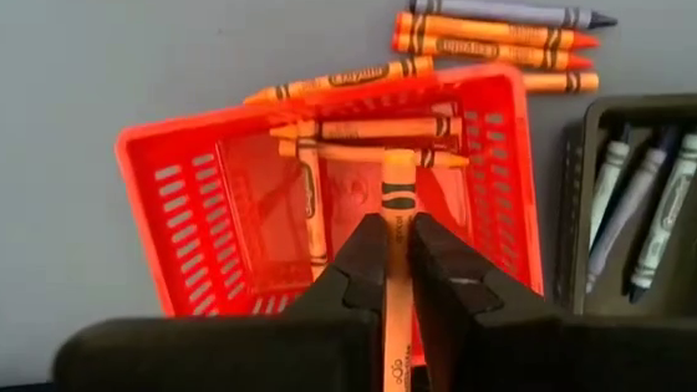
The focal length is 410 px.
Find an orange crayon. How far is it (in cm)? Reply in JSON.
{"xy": [554, 39], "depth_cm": 17.9}
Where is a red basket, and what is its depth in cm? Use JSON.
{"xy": [213, 186], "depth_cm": 19.9}
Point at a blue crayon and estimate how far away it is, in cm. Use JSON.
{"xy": [645, 174], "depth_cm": 18.9}
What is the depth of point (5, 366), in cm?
24.7
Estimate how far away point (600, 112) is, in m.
0.142
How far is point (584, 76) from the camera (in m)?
0.181
